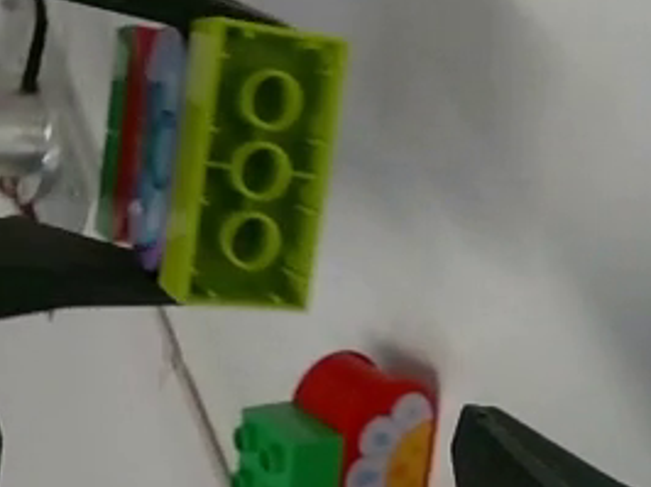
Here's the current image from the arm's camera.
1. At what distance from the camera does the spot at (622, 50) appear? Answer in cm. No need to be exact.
25
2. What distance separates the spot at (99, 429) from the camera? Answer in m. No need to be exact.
0.56
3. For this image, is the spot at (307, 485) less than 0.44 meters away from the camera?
Yes
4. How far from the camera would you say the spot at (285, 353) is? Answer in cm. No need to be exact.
39
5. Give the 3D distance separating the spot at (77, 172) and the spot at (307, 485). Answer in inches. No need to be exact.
13
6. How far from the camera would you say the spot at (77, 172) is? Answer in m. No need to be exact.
0.56
